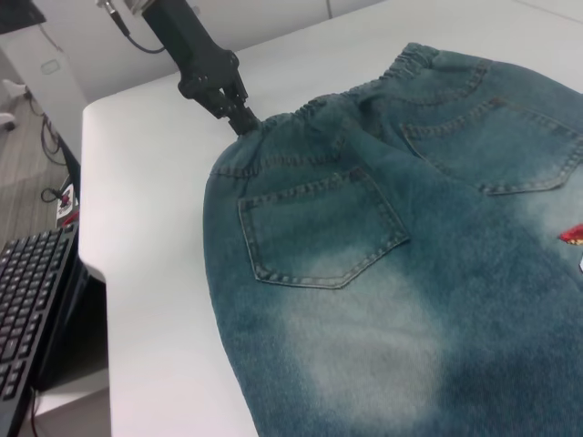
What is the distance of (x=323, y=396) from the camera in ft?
1.052

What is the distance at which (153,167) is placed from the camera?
0.604 meters

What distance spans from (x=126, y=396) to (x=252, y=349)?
8.7cm

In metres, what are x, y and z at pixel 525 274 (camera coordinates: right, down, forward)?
(0.142, 0.034, 0.346)

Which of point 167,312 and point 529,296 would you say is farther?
point 167,312

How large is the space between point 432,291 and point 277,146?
0.256m

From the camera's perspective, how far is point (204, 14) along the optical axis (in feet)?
2.650

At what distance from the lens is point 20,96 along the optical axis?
312.9 cm

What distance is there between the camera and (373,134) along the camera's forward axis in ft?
1.733

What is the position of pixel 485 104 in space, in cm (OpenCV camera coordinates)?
(18.0, -11.1, 53.0)

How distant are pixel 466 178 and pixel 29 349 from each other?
58.0 cm

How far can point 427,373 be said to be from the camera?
1.026ft

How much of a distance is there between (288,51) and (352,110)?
275 millimetres

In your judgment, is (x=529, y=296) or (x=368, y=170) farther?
(x=368, y=170)

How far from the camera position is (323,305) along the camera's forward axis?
1.234ft

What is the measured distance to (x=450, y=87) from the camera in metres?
0.571

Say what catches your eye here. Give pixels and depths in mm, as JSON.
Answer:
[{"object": "black keyboard", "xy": [27, 310], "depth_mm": 785}]

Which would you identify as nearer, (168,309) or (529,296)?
(529,296)
